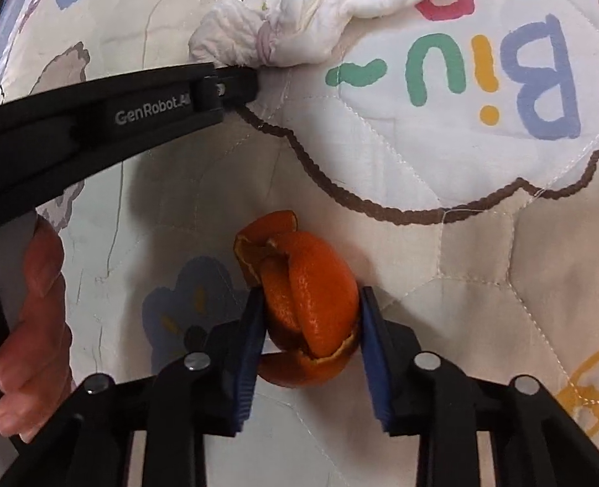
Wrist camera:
Operator: How much distance separates the camera from the spot at (456, 48)? (Unit: cm) A rough figure will do. Leave out the unit.
Robot: 10
Operator: How much distance separates the camera from the orange peel @ (311, 311)? (Unit: cm) A rough figure will do. Leave out the unit.
Robot: 10
Operator: How much distance separates the camera from the spot at (396, 477)? (Unit: cm) A rough figure will do. Leave out the unit.
Robot: 11
Operator: How much distance separates the camera from the spot at (69, 304)? (Unit: cm) A rough figure will do. Leave out the unit.
Robot: 21
